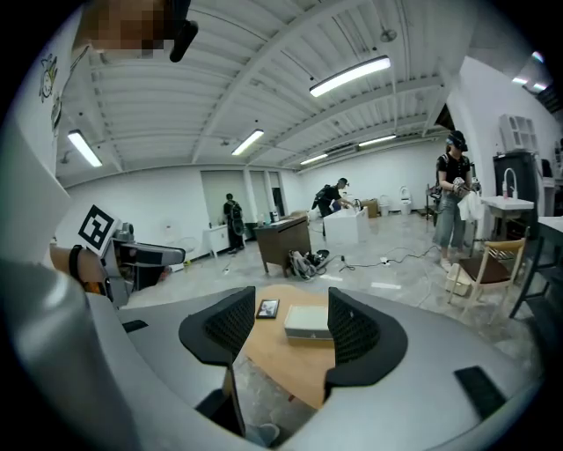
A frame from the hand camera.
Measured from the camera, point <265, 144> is 3.45 meters away.
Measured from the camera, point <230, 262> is 2.80 meters away.
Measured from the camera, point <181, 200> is 2.99 meters away.
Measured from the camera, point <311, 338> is 0.46 meters away.
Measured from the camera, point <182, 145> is 2.36 meters away.
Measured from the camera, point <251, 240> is 4.39 meters away.
